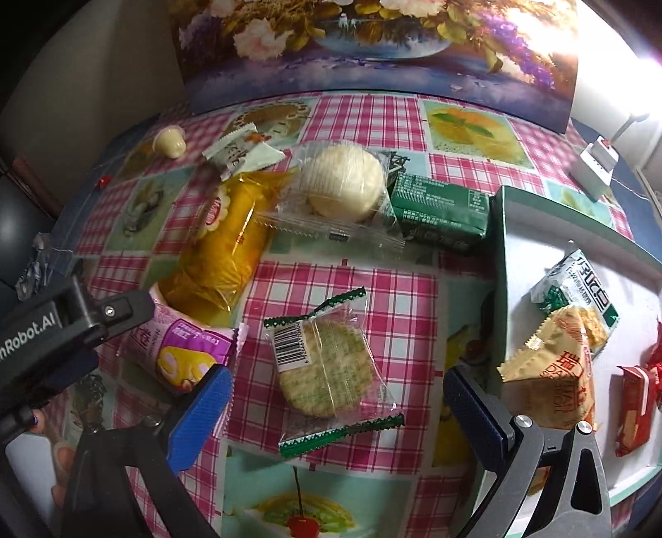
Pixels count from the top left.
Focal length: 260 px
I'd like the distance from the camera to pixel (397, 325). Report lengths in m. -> 0.147 metres
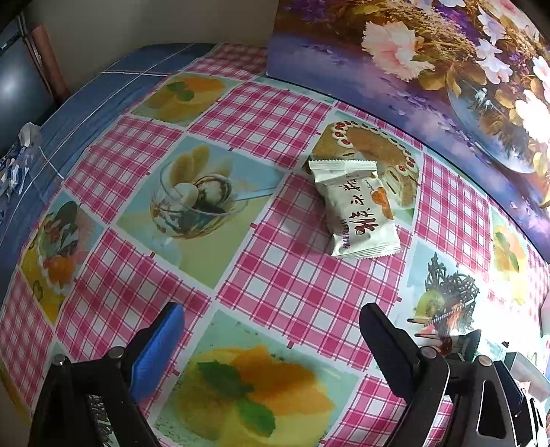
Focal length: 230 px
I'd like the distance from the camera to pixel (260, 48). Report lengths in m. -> 0.321 metres
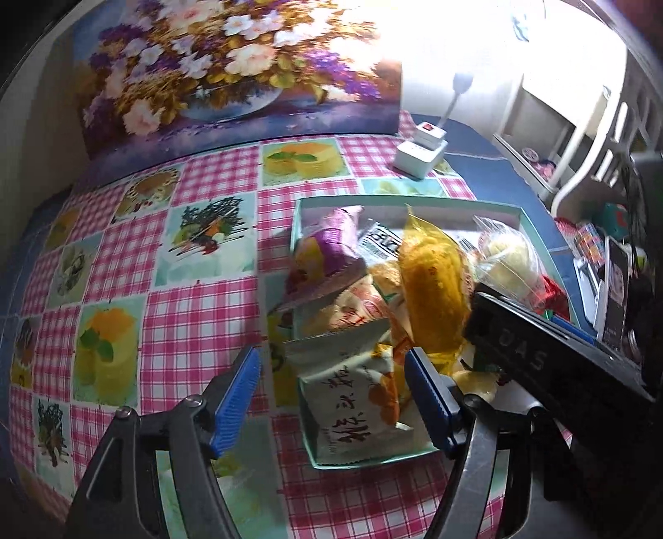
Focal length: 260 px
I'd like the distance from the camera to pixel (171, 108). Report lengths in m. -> 0.277 metres
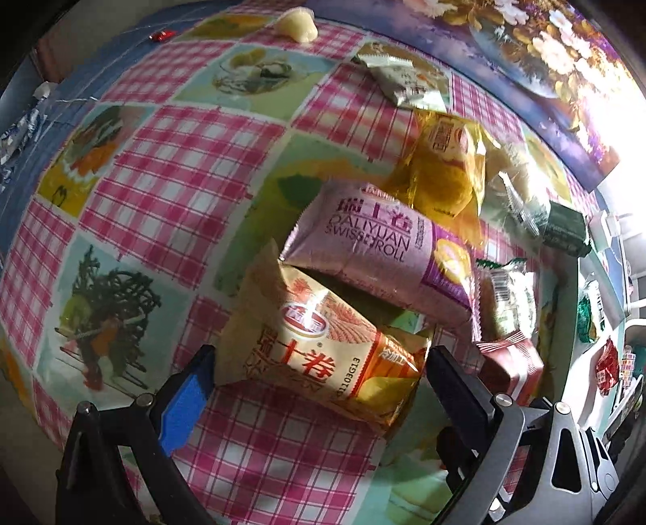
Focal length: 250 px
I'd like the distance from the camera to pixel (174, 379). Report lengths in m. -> 0.076 metres
